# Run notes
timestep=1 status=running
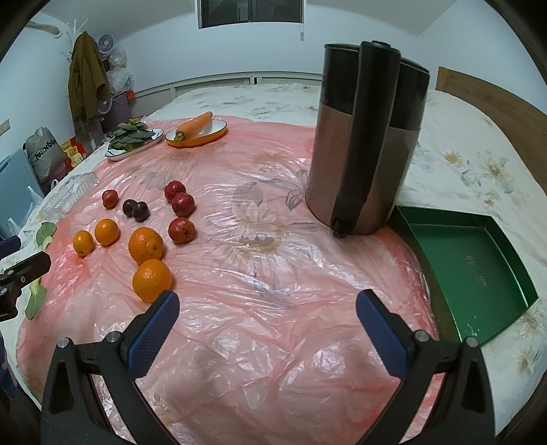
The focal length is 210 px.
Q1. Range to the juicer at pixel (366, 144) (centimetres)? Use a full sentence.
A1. The photo places the juicer at pixel (366, 144) at a depth of 14.0 centimetres.

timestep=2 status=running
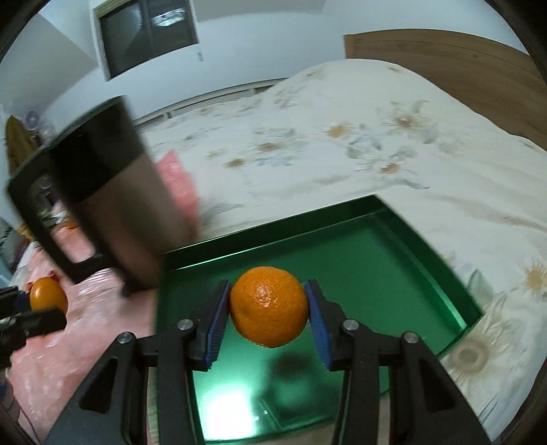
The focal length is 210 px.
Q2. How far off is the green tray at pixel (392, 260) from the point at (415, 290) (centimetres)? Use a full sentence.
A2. The real-world distance between the point at (415, 290) and the green tray at pixel (392, 260) is approximately 4.9 centimetres.

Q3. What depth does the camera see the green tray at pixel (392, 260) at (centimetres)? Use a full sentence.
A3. The green tray at pixel (392, 260) has a depth from the camera of 21.6 centimetres.

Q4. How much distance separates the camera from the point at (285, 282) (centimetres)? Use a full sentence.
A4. The distance between the lens and the point at (285, 282) is 10.1 centimetres.

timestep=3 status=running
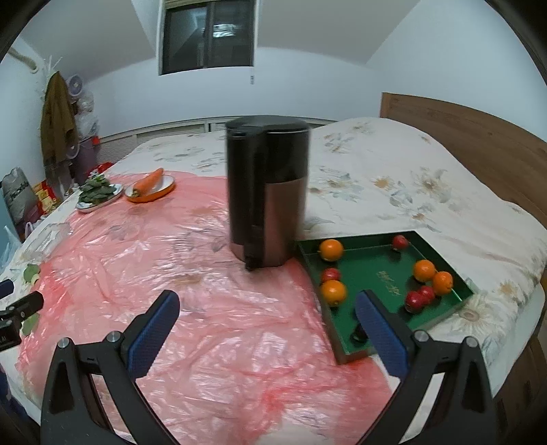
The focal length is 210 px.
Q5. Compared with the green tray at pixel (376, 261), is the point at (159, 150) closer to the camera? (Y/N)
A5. N

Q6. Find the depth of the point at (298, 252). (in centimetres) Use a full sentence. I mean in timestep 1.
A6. The camera sees the point at (298, 252) at a depth of 22.9 centimetres.

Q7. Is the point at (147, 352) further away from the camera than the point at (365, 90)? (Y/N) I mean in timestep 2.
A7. N

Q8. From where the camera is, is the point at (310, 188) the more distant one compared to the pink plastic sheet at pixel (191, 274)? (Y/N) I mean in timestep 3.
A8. Y

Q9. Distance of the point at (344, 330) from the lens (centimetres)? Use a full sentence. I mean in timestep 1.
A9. The camera is separated from the point at (344, 330) by 15.0 centimetres.

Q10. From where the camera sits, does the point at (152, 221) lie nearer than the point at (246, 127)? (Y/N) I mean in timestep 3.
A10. N

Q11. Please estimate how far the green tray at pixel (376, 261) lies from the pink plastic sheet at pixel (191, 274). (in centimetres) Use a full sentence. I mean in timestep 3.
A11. The green tray at pixel (376, 261) and the pink plastic sheet at pixel (191, 274) are 33.4 centimetres apart.

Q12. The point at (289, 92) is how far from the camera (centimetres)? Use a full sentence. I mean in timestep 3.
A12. Along the camera's viewing axis, the point at (289, 92) is 169.9 centimetres out.

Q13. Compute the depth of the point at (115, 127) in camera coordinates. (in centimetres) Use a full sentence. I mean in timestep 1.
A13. In camera coordinates, the point at (115, 127) has a depth of 149.7 centimetres.

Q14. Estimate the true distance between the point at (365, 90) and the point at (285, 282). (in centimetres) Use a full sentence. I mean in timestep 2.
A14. In the real scene, the point at (365, 90) and the point at (285, 282) are separated by 68.3 centimetres, point to point.

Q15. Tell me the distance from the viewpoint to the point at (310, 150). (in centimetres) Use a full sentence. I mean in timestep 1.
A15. The range from the camera to the point at (310, 150) is 39.8 centimetres.

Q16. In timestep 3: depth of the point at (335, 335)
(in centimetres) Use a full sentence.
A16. The point at (335, 335) has a depth from the camera of 21.2 centimetres.

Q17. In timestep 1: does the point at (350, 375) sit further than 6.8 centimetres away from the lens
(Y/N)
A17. Y

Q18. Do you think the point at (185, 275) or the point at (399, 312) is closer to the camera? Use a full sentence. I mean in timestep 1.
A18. The point at (185, 275) and the point at (399, 312) differ in depth, and the closer of them is the point at (399, 312).

